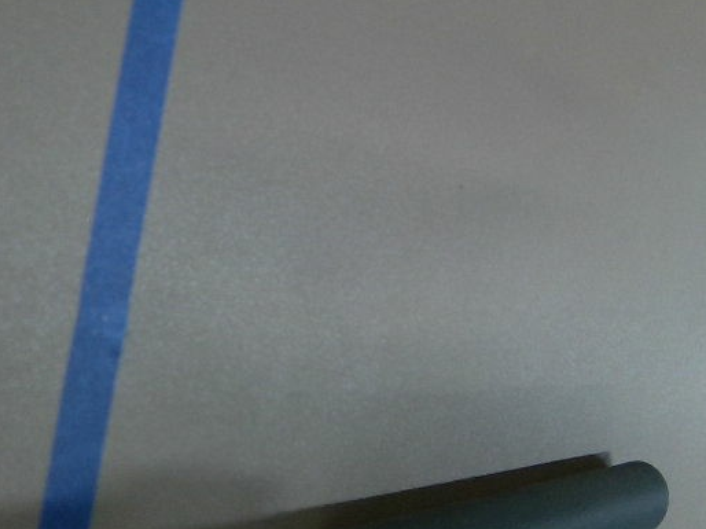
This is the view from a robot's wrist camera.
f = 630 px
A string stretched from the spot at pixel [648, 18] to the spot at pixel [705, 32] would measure 5.9 cm.
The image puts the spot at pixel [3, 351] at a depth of 11.7 cm.
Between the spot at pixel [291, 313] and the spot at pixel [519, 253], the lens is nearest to the spot at pixel [291, 313].
